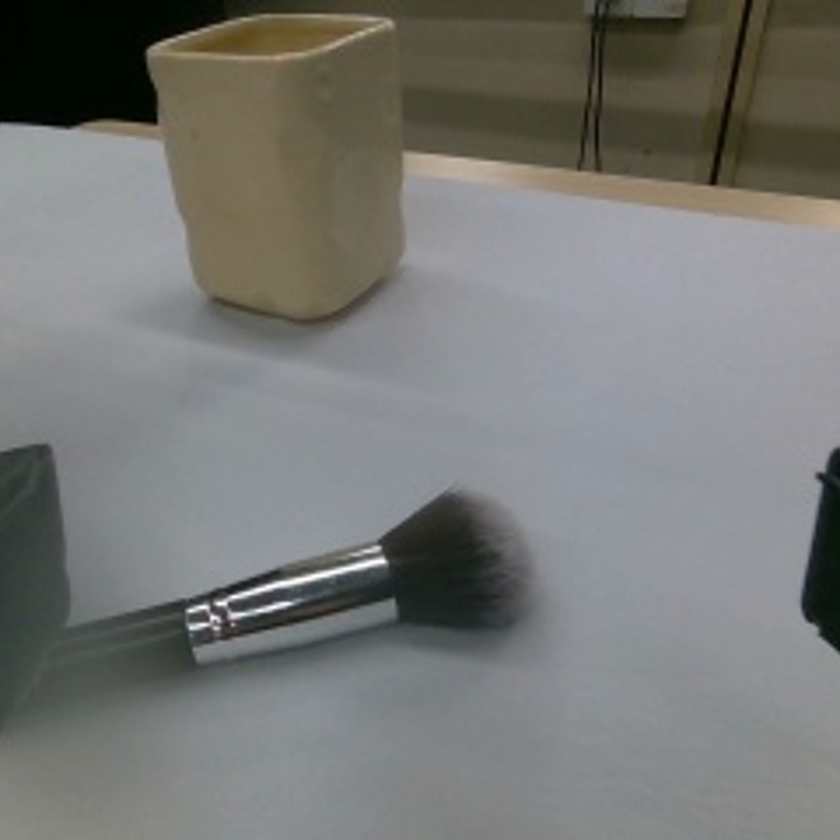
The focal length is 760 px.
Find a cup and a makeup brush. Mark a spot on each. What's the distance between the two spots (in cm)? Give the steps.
Cup: at (278, 82), depth ~ 26.6 cm
Makeup brush: at (439, 575), depth ~ 18.9 cm
Gap in the image plane ~ 16.4 cm
Depth gap = 26.6 - 18.9 = 7.7 cm
Distance = sqrt(gap in the image plane**2 + depth gap**2) = sqrt(16.4**2 + 7.7**2) = 18.1 cm
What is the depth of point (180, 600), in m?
0.192
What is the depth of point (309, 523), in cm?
22.9
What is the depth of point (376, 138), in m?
0.309
